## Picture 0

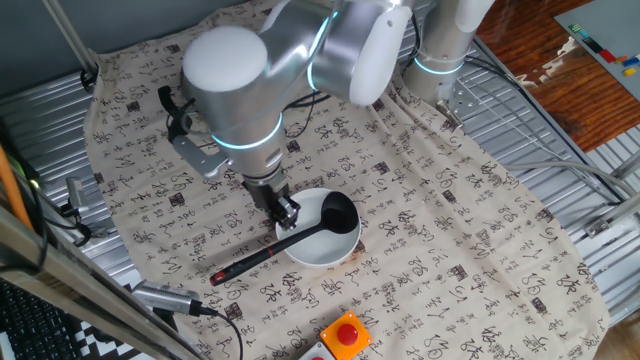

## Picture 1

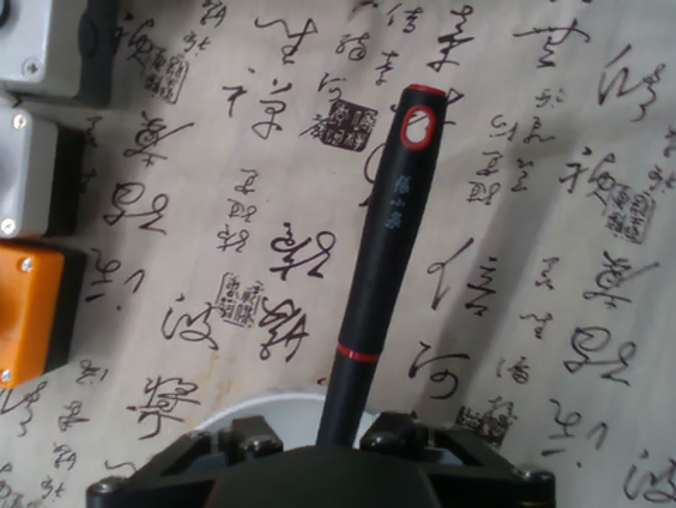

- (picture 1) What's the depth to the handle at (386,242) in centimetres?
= 29.3
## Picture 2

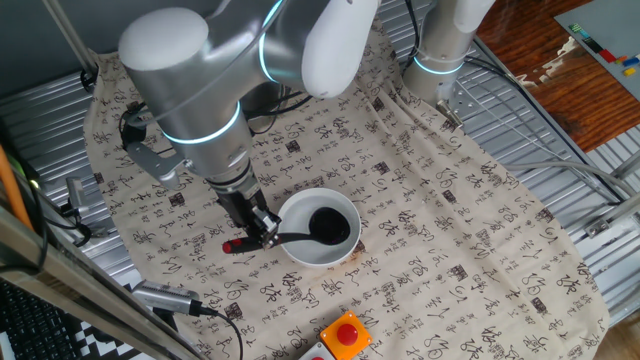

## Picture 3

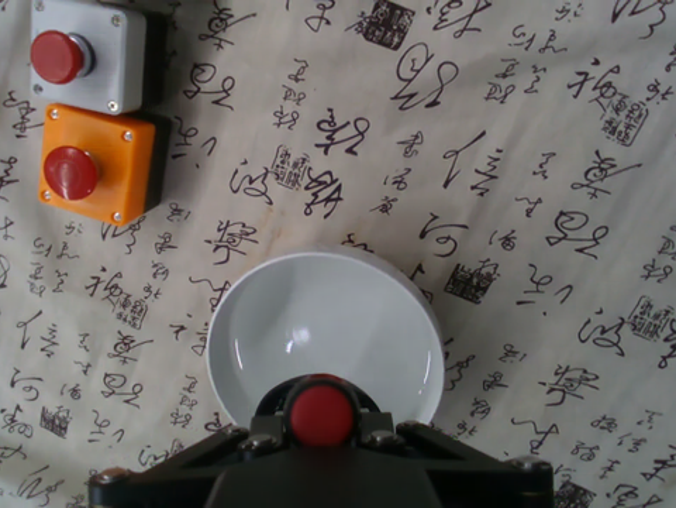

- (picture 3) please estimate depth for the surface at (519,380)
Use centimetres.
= 54.0
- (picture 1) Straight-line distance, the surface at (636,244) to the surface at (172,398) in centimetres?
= 31.1
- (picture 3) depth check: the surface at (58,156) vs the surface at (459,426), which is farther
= surface at (459,426)
